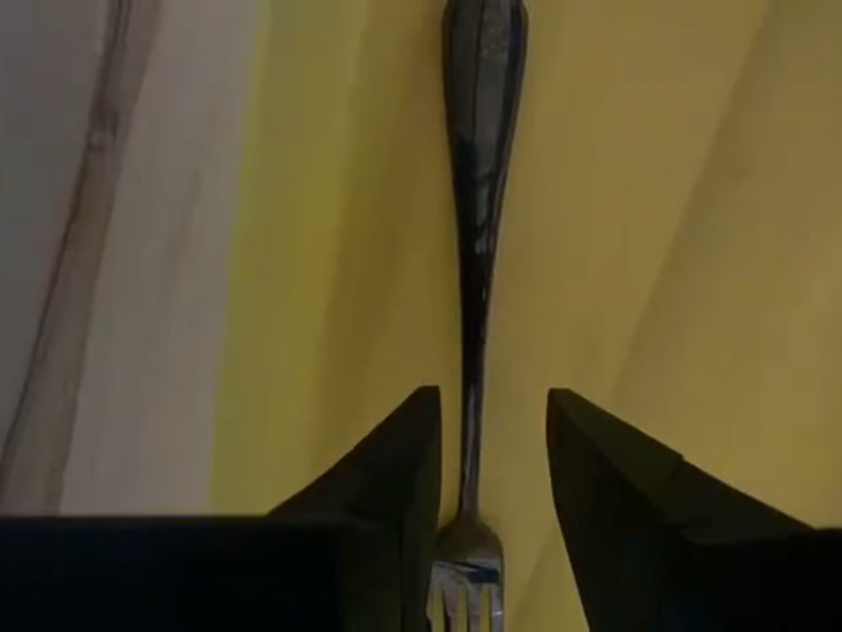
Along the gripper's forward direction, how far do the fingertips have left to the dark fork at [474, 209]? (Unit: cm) The approach-axis offset between the TCP and the dark fork at [474, 209] is 4.5 centimeters.
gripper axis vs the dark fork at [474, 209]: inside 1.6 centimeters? no
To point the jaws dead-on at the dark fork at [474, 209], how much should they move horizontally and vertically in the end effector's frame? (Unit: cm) The sideways and vertical offset from the gripper's axis to the dark fork at [474, 209] is 0.6 centimeters to the left and 3.3 centimeters up.
